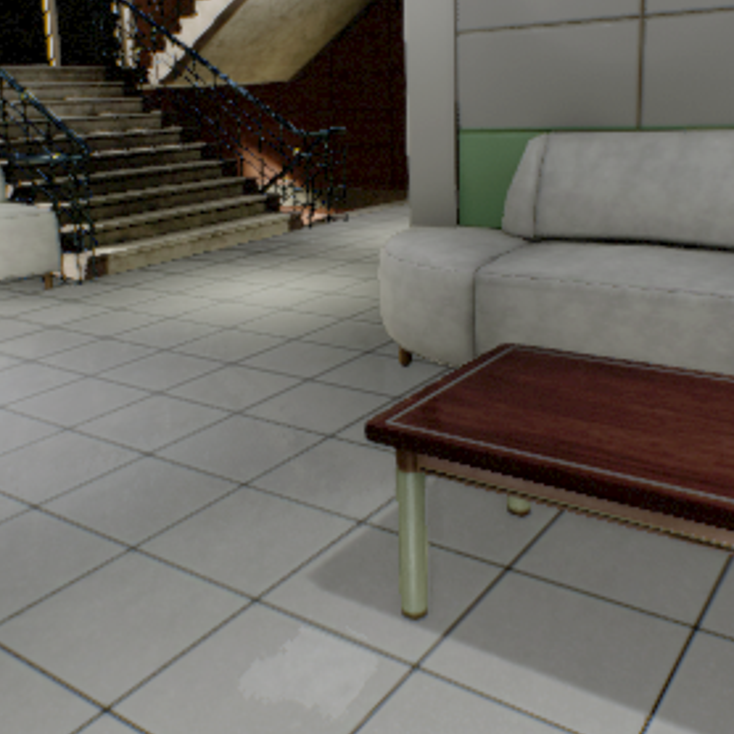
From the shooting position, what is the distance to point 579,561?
2491 millimetres

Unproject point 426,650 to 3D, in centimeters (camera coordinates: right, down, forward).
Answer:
(14, 67, 213)

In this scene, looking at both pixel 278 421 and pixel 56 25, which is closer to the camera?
pixel 278 421

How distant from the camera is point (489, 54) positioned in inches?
162

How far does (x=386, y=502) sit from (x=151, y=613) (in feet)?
2.85

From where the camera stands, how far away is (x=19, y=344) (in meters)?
4.80

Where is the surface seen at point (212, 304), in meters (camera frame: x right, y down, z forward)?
(-1.03, -0.44, 5.55)

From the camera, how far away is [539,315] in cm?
340

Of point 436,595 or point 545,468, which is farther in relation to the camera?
point 436,595

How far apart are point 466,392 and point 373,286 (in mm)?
3690

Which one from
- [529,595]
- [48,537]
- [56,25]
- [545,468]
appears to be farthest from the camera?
[56,25]

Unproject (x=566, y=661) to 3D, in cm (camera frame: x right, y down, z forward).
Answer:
(46, 68, 208)

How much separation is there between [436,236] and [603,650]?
2331mm

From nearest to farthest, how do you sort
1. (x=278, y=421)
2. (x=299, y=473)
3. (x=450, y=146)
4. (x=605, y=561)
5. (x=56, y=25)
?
(x=605, y=561)
(x=299, y=473)
(x=278, y=421)
(x=450, y=146)
(x=56, y=25)

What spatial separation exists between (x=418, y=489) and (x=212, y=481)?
3.71ft

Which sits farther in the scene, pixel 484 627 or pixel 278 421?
pixel 278 421

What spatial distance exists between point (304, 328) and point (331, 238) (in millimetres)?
3148

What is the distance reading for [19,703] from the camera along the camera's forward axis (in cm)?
198

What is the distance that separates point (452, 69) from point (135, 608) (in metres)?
3.07

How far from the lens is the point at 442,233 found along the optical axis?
13.4 ft

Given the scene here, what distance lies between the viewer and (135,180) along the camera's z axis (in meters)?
7.77

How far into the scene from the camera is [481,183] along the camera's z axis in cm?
434

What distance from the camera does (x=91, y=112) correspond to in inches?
337
